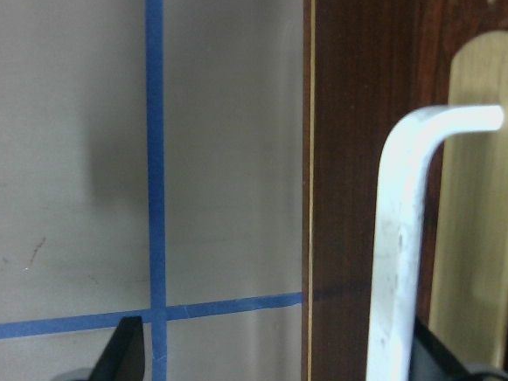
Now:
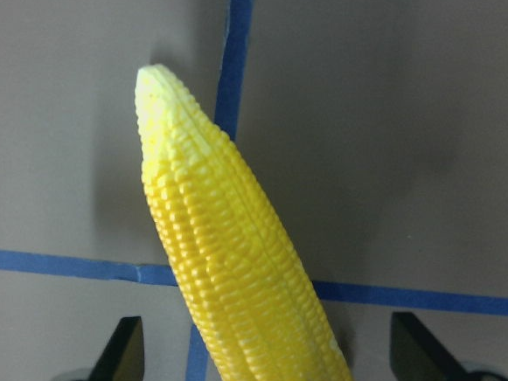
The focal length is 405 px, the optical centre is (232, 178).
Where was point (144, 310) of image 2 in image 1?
out of view
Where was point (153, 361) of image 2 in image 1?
out of view
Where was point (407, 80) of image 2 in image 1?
out of view
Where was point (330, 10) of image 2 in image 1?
out of view
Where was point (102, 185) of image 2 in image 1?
out of view
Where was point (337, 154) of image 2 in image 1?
out of view
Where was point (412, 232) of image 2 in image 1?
out of view
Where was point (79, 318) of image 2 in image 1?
out of view
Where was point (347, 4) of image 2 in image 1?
out of view
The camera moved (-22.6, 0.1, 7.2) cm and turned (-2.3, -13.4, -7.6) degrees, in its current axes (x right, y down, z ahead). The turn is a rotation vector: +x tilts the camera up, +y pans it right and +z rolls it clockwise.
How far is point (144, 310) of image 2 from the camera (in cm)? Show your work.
Same point in image 1: out of view, so can't triangulate
Depth: about 20.0 cm
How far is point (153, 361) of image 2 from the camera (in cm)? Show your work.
Same point in image 1: out of view, so can't triangulate
Depth: about 20.6 cm
